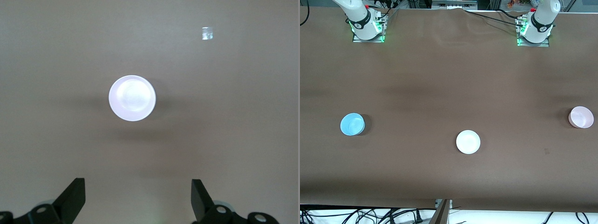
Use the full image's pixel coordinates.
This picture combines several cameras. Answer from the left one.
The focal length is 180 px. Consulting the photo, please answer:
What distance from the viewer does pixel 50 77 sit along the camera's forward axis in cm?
48.9

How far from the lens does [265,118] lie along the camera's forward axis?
52.9 centimetres

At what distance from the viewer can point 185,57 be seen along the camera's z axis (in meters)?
0.48

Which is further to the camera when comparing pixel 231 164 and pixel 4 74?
pixel 231 164

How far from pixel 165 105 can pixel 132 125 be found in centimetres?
11.3

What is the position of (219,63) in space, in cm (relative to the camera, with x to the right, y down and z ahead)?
(18.8, -13.4, 48.6)

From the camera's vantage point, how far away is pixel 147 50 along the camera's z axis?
1.557ft

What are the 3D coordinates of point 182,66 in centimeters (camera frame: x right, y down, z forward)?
(8.6, -12.8, 48.7)

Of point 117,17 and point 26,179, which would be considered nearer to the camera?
point 117,17

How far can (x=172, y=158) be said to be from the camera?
560 mm

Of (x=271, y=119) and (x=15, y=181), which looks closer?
(x=271, y=119)

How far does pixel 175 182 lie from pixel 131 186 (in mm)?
143

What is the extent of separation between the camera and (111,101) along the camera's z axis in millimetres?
474

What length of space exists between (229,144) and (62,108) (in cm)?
50.5

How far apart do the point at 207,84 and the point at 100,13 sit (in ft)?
1.10

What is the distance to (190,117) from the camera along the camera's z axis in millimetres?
526

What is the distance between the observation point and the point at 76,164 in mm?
562

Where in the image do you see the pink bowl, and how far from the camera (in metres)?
(132, 98), 0.507 metres
